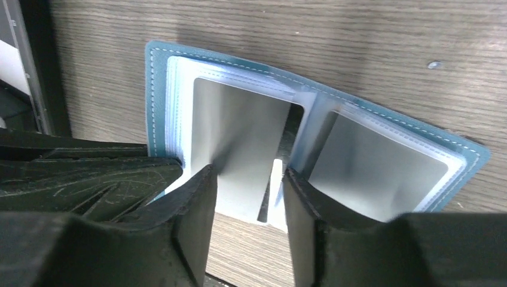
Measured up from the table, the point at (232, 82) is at 18 millimetres.
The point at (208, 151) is 20 millimetres above the table.
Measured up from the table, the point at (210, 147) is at 20 millimetres.
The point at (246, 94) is 17 millimetres above the table.
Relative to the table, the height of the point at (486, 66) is 0 millimetres.
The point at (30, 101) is 21 millimetres above the table.
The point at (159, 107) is 27 millimetres above the table.
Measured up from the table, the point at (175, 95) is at 23 millimetres.
